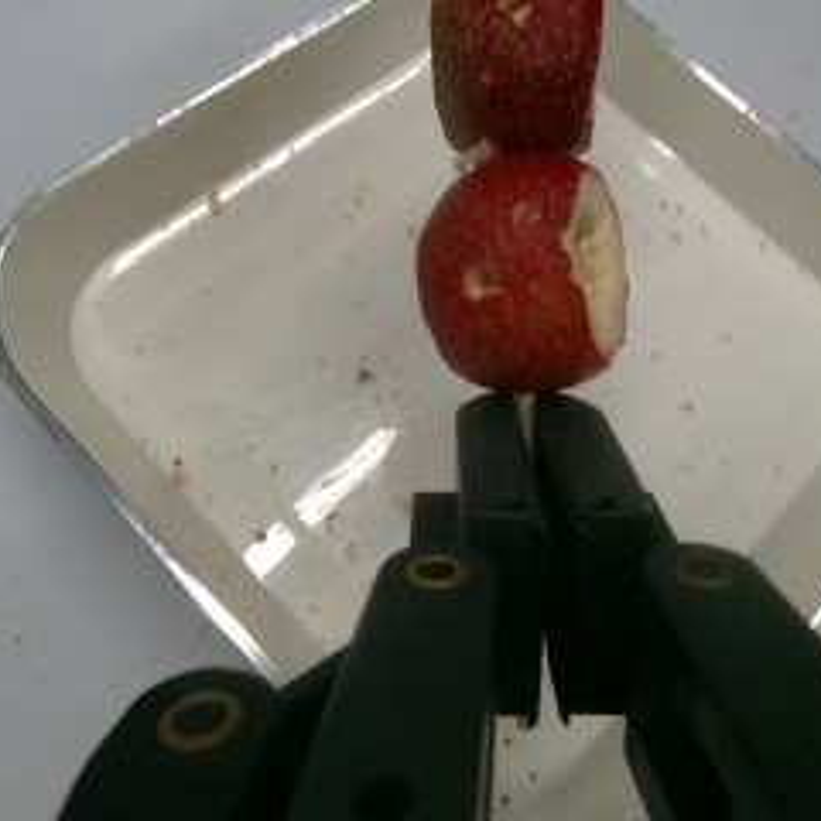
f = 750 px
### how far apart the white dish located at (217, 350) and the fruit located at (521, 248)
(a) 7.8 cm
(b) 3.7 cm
a

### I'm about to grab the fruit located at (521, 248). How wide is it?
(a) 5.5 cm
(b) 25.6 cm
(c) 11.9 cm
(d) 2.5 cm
d

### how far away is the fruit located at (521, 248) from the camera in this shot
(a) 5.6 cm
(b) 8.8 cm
b

